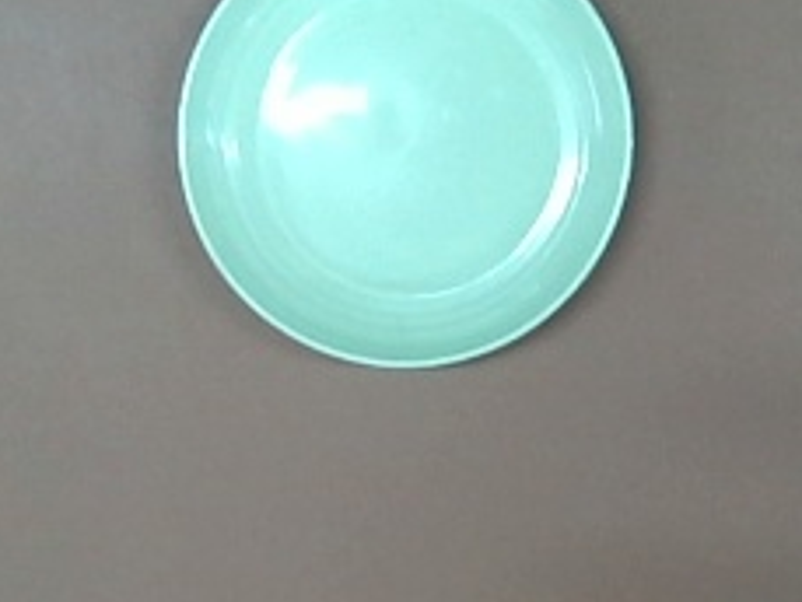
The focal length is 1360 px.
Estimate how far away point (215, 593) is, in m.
0.65
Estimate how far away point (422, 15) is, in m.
0.60
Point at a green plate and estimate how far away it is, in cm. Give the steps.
Pixel: (408, 138)
Opposite edges: (176, 138), (632, 138)
Size in the image = 632 − 176 = 456 px
True size ≈ 20.0 cm
Distance from the camera = focal length × true size ÷ size in the image = 1360 × 20.0 ÷ 456 = 59.6 cm
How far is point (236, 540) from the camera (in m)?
0.65
